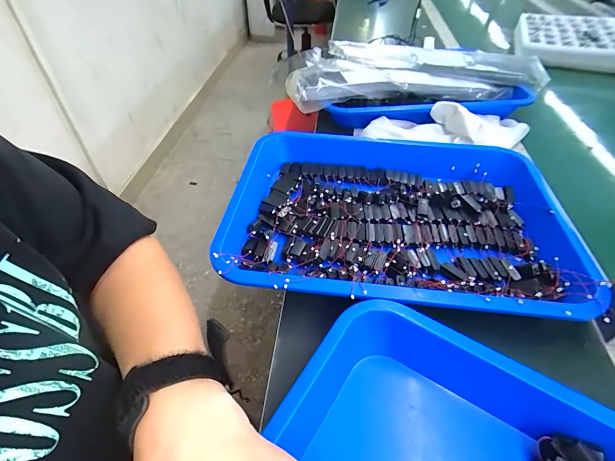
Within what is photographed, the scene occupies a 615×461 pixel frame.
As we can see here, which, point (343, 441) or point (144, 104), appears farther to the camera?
point (144, 104)

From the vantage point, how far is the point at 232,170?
166.0 cm

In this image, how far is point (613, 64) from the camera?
77.0cm

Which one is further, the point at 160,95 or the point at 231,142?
the point at 231,142

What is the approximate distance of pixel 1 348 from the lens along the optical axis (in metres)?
0.164

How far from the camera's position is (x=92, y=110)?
1310mm

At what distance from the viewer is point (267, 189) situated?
1.468ft

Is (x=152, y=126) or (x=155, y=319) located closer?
(x=155, y=319)

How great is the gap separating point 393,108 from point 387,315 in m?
0.380

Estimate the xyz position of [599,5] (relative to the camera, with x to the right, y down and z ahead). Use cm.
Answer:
(104.3, -80.3, 120.8)

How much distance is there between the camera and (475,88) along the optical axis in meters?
0.592

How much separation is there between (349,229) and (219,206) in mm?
1163

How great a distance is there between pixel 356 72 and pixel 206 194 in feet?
3.699

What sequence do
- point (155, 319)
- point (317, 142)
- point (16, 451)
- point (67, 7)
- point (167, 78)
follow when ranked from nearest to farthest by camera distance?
point (16, 451) → point (155, 319) → point (317, 142) → point (67, 7) → point (167, 78)

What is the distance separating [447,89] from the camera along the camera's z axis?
1.892ft

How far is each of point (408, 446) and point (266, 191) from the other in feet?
1.029

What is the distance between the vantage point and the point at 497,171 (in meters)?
0.456

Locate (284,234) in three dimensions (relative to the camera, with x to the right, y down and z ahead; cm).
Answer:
(-2.6, 0.5, 39.3)

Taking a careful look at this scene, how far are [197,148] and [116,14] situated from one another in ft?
1.994

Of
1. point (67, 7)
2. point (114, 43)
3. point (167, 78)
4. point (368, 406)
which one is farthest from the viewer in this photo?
point (167, 78)

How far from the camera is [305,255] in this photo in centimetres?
36.5

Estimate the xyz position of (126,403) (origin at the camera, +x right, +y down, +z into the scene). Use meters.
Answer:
(-0.099, 0.095, 0.186)

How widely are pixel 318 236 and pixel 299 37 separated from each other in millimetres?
2194
